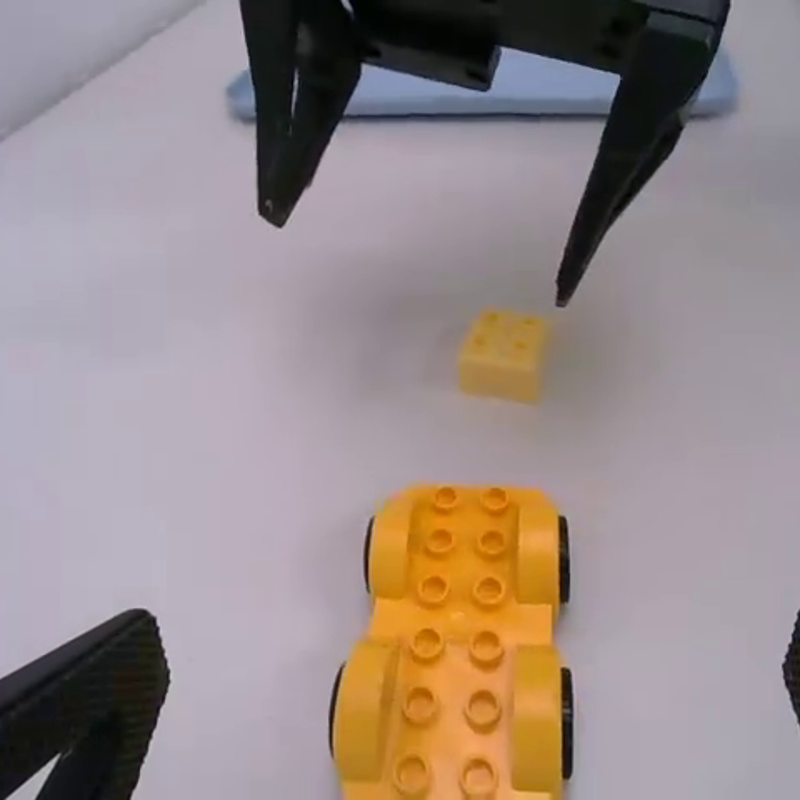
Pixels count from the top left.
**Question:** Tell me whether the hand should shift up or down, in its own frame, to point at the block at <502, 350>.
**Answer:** down

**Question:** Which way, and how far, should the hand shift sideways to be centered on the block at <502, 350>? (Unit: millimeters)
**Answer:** right: 11 mm

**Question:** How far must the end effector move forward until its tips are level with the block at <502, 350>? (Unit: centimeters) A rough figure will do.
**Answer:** approx. 17 cm

